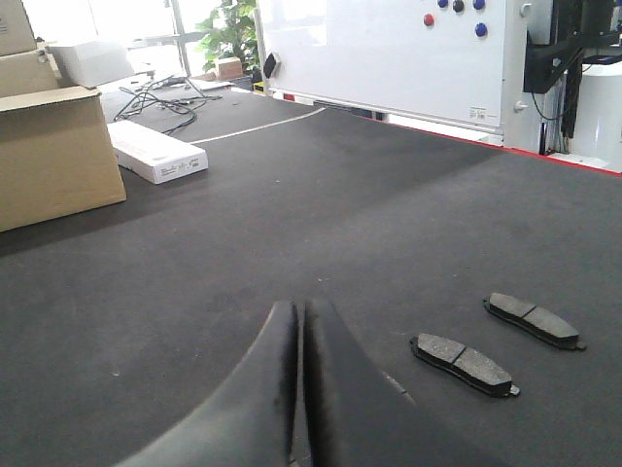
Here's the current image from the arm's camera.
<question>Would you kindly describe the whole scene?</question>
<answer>The photo shows a wide, dark surface with two dark, flat pads lying on the right and part of a dark gripper at the bottom. Cardboard boxes, a long white box and some tangled cables are on the left and towards the back. A whiteboard with round red and blue magnets stands in the background, with a green plant behind to its left.</answer>
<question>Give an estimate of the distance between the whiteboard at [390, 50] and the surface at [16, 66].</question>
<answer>About 3.0 feet.</answer>
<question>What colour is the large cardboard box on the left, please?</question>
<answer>The cardboard box is brown.</answer>
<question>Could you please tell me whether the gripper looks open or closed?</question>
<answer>The gripper appears to be closed, as its dark fingers meet with only a thin line between them.</answer>
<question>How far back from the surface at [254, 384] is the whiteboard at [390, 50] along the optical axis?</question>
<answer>About 4.2 feet.</answer>
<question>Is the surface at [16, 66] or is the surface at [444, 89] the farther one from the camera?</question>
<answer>The surface at [444, 89].</answer>
